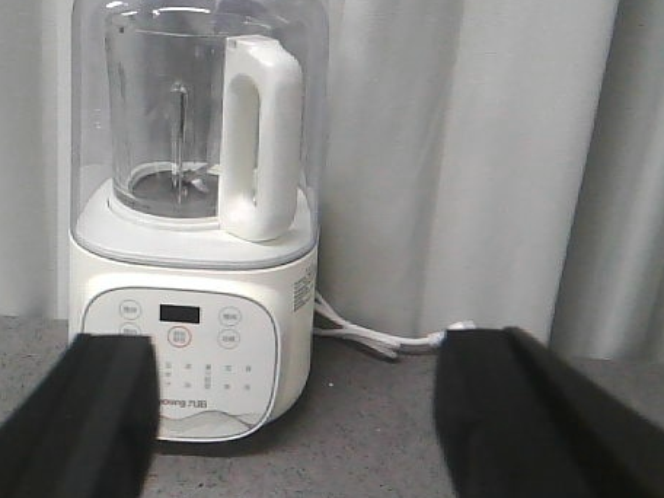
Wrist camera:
Operator: Please estimate how far point (x=353, y=344) lies from point (x=337, y=89).
A. 166 millimetres
B. 261 millimetres
Robot: B. 261 millimetres
Operator: Quick one: depth of point (x=337, y=89)?
A. 84 millimetres
B. 658 millimetres
C. 331 millimetres
D. 166 millimetres
Robot: B. 658 millimetres
Operator: How far back from the lens is point (x=570, y=248)?
A. 373 millimetres
B. 745 millimetres
Robot: B. 745 millimetres
Operator: I'd like the distance from the camera to point (x=593, y=50).
A. 1712 millimetres
B. 2784 millimetres
C. 647 millimetres
D. 1053 millimetres
Robot: C. 647 millimetres
Operator: What depth does the camera see point (x=9, y=233) at?
A. 1232 millimetres
B. 710 millimetres
C. 2137 millimetres
Robot: B. 710 millimetres
Operator: which of point (x=128, y=206) and point (x=353, y=344) does the camera see from farther away
A. point (x=128, y=206)
B. point (x=353, y=344)
Robot: B. point (x=353, y=344)
Operator: Depth of point (x=38, y=278) from the viewer?
A. 190 millimetres
B. 299 millimetres
C. 737 millimetres
D. 469 millimetres
Robot: C. 737 millimetres
